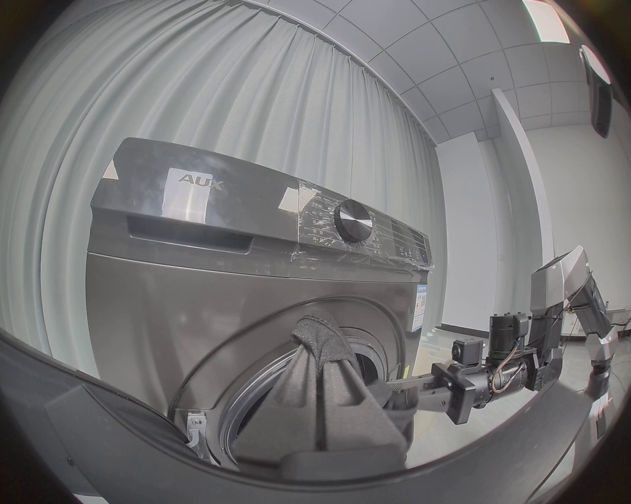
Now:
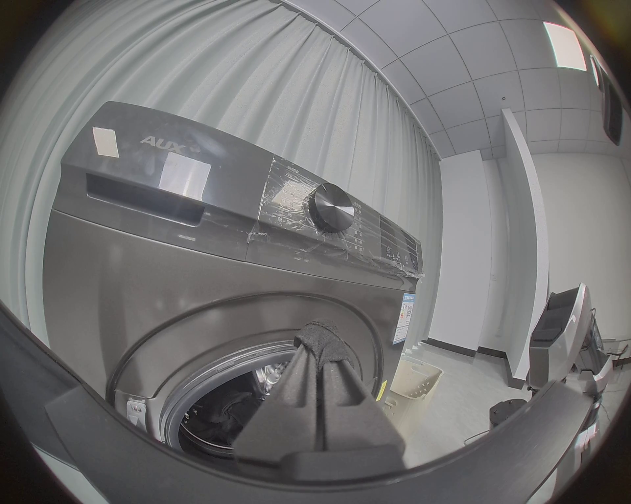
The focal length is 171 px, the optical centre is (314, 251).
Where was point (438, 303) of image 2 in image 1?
[448, 288]
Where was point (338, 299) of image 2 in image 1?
[364, 298]
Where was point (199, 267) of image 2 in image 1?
[253, 288]
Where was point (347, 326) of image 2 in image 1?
[372, 320]
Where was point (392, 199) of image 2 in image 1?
[394, 191]
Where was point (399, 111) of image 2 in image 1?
[390, 102]
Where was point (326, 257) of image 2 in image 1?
[352, 264]
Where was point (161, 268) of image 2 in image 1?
[219, 294]
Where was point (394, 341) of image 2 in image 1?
[412, 329]
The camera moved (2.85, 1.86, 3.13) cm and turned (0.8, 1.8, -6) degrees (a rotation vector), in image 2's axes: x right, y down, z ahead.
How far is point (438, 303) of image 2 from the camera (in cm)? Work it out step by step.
In image 1: (448, 288)
Lens distortion: too large to triangulate
Depth by eye: about 196.3 cm
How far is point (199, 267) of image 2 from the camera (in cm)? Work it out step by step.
In image 1: (253, 288)
Lens distortion: too large to triangulate
Depth by eye: about 12.8 cm
